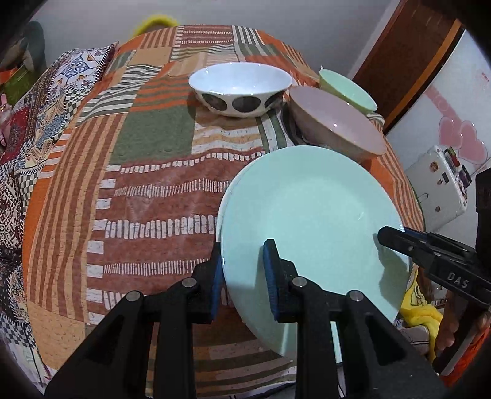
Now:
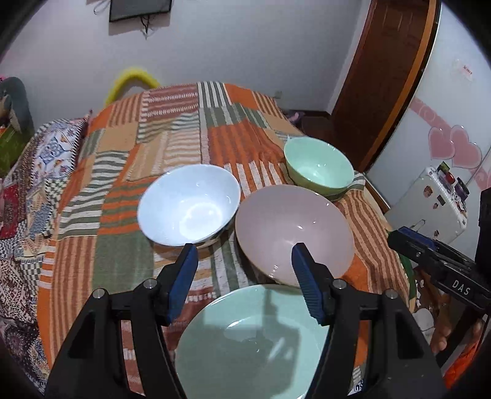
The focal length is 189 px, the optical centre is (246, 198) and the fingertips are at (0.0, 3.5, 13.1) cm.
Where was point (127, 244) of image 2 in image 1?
[164, 116]
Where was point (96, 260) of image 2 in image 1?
[122, 132]
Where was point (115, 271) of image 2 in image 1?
[145, 140]
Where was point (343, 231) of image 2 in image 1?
[373, 133]
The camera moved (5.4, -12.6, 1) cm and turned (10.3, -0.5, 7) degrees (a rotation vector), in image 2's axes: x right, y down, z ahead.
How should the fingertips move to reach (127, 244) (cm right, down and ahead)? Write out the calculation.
Same point in image 1: (164, 116)
Lens distortion: too large to triangulate
Estimated depth ≈ 23.4 cm
Right of the camera ≈ -17.7 cm
Down from the camera ≈ 6.8 cm
From the fingertips = (right, down, depth) - fingertips = (-17.7, 6.8, 23.4) - (0.0, 3.5, 13.1) = (-17.7, 3.3, 10.3) cm
Would the fingertips close on that exact spot? no
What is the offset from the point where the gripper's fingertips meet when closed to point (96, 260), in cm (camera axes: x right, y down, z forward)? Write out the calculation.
Same point in image 1: (122, 132)
Lens distortion: too large to triangulate
Estimated depth ≈ 20.8 cm
Right of the camera ≈ -22.8 cm
Down from the camera ≈ 9.4 cm
From the fingertips = (right, down, depth) - fingertips = (-22.8, 9.4, 20.8) - (0.0, 3.5, 13.1) = (-22.8, 5.9, 7.7) cm
Would the fingertips close on that exact spot? no
